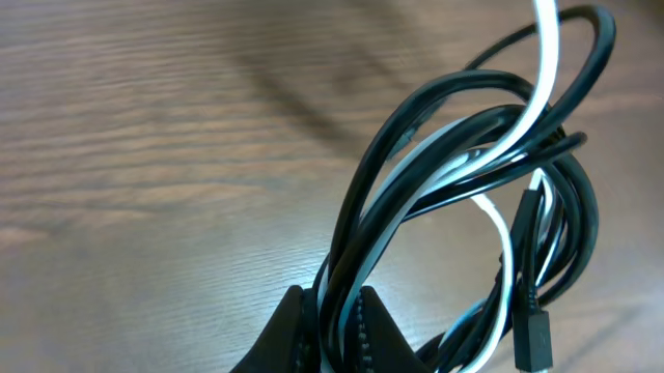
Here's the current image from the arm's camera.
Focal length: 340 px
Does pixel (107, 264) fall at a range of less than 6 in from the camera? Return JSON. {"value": false}
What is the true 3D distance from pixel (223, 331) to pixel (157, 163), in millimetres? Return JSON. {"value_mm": 142}
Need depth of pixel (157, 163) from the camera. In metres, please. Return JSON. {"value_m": 0.257}
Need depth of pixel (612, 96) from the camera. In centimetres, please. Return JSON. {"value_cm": 30.5}
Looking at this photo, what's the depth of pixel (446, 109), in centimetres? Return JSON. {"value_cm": 28.9}
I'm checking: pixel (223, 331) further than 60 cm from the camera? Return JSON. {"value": false}
